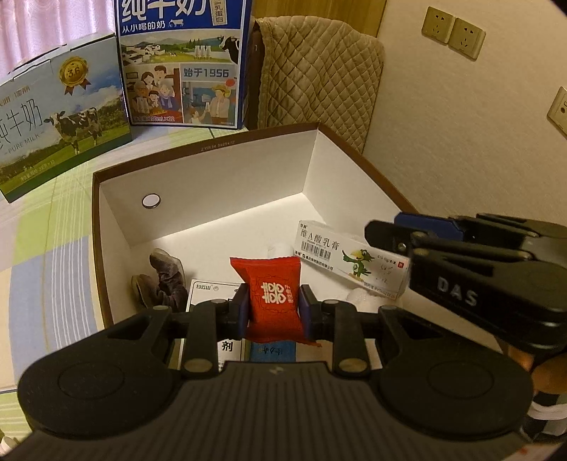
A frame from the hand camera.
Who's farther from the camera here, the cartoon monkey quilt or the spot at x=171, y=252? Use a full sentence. I can't find the cartoon monkey quilt in this picture.
Is the camera closer to the spot at x=278, y=223 than to the spot at x=434, y=206? Return a boolean. True
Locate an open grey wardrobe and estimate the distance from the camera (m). I can't answer that: there isn't an open grey wardrobe in the photo.
Give a pixel on the red foil sachet, and its distance along the optical axis in m. x=274, y=298, 0.137 meters
